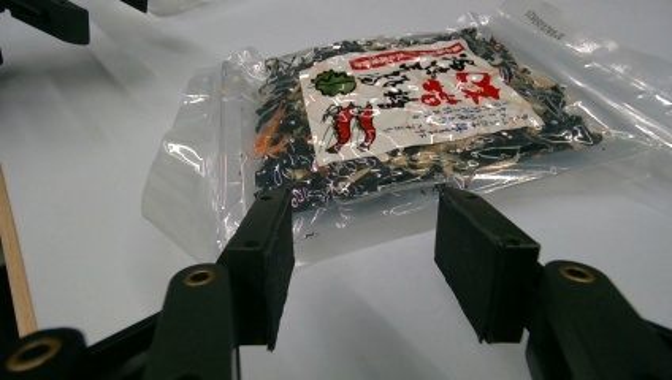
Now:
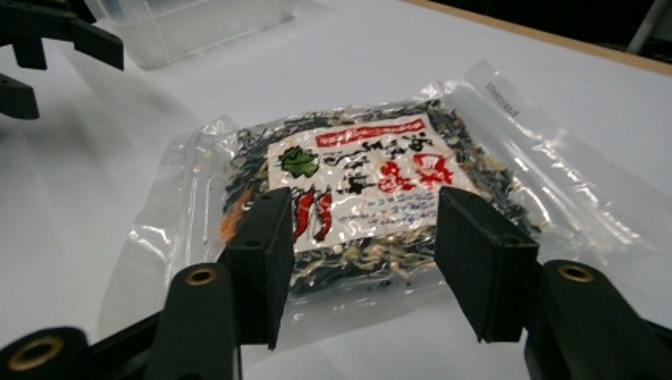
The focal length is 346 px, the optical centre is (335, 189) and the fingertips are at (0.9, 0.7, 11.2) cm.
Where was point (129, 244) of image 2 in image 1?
[161, 155]
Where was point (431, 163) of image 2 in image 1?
[476, 81]
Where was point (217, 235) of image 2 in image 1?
[253, 149]
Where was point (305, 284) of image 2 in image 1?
[352, 189]
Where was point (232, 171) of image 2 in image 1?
[261, 98]
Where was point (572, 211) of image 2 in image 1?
[637, 117]
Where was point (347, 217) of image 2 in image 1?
[392, 128]
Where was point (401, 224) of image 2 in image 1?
[451, 133]
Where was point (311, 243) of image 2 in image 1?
[355, 152]
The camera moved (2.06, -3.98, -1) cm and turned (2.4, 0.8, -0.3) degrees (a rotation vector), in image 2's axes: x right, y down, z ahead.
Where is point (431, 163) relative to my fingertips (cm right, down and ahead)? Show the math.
Match in image 1: (476, 81)
Lens distortion: small
Corrected for the turn = (476, 81) rotated by (-2.4, -0.8, 0.3) degrees = (469, 98)
Parallax in y = 98 − 163 = -65 px
Pixels from centre = 98 − 189 = -91 px
Depth = (focal length × move down − pixels from centre × move ahead) ÷ parallax = (346 × (-3.98) − (-91) × (-1)) ÷ (-65) = (-1377.08 − 91) ÷ (-65) = -1468.08 ÷ (-65) = 22.6 cm
Right of the camera = (x − centre x) × depth ÷ focal length = (431 − 335) × 22.6 ÷ 346 = 6.3 cm
Down from the camera = (y − centre y) × depth ÷ focal length = (163 − 189) × 22.6 ÷ 346 = -1.7 cm
Offset = (right, down, depth) − fingertips = (6.3, -1.7, 22.6) − (0.9, 0.7, 11.2) = (5.4, -2.4, 11.4) cm
Between the fingers? no
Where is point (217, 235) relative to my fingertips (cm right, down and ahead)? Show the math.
Match in image 1: (253, 149)
Lens distortion: small
Corrected for the turn = (253, 149) rotated by (-2.4, -0.8, 0.3) degrees = (248, 163)
Parallax in y = 163 − 235 = -72 px
Pixels from centre = 163 − 189 = -26 px
Depth = (focal length × move down − pixels from centre × move ahead) ÷ parallax = (346 × (-3.98) − (-26) × (-1)) ÷ (-72) = (-1377.08 − 26) ÷ (-72) = -1403.08 ÷ (-72) = 19.5 cm
Right of the camera = (x − centre x) × depth ÷ focal length = (217 − 335) × 19.5 ÷ 346 = -6.7 cm
Down from the camera = (y − centre y) × depth ÷ focal length = (235 − 189) × 19.5 ÷ 346 = 2.6 cm
Offset = (right, down, depth) − fingertips = (-6.7, 2.6, 19.5) − (0.9, 0.7, 11.2) = (-7.6, 1.9, 8.3) cm
Between the fingers? no
